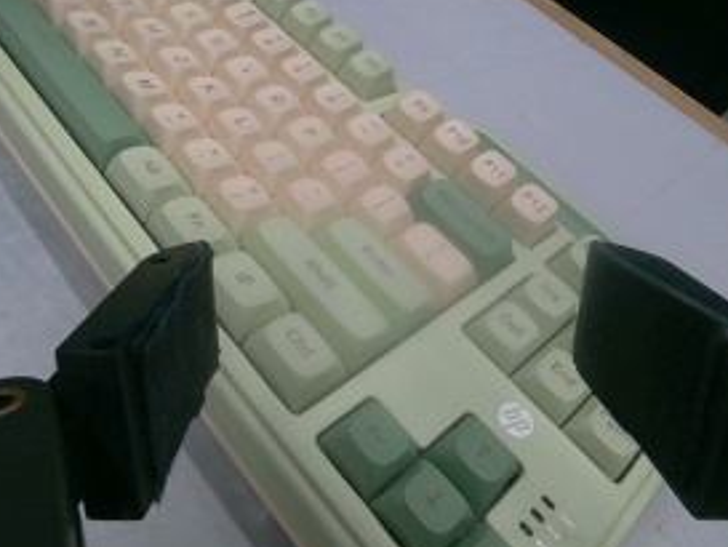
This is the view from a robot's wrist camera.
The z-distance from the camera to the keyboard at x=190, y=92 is 7.7 inches.
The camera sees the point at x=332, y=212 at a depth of 7.1 inches.
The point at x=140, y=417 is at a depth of 2.7 inches.
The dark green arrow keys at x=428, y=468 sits 5.3 inches from the camera.
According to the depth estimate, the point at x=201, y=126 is 7.3 inches from the camera.
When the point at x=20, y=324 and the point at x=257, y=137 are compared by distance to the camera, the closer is the point at x=20, y=324.
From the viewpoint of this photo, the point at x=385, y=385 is 6.0 inches away.
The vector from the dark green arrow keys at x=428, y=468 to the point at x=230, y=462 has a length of 2.0 inches.
